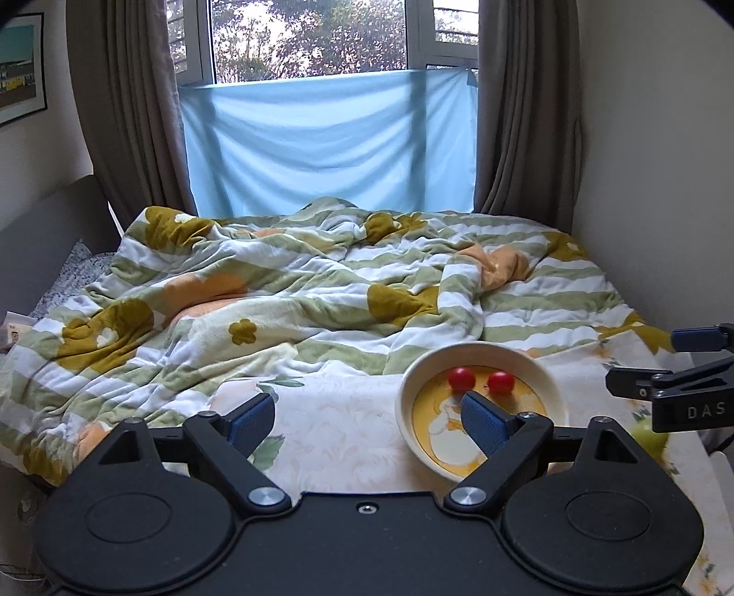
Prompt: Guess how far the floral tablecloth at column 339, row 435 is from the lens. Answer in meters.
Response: That's 0.359 meters.

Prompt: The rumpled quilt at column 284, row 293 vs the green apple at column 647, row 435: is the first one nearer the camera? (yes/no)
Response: no

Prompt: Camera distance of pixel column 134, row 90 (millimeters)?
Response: Close to 877 millimeters.

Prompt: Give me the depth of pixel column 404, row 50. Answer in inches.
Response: It's about 43.1 inches away.

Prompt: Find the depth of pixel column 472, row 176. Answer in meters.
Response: 1.443 meters or so.

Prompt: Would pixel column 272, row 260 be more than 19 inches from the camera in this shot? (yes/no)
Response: yes

